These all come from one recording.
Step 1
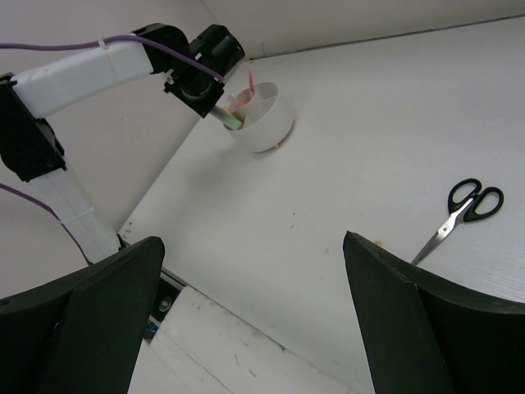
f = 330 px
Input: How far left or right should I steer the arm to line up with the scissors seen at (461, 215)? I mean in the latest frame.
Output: right: 275 mm
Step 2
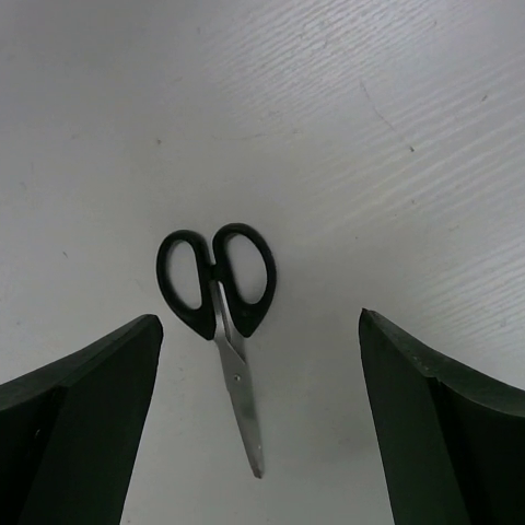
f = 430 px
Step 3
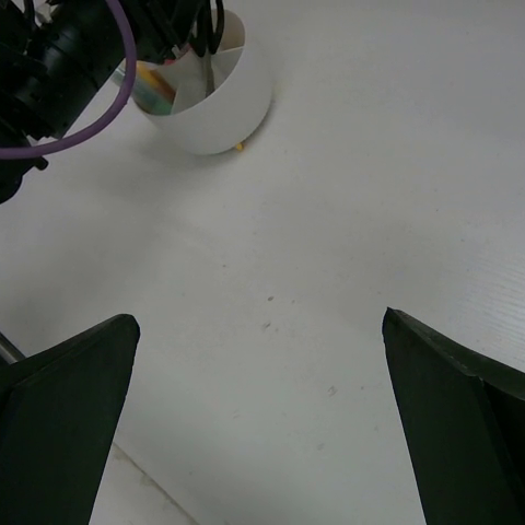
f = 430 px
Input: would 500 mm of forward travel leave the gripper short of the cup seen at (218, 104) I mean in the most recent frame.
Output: nope
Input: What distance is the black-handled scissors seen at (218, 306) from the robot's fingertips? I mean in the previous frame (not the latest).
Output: 88 mm
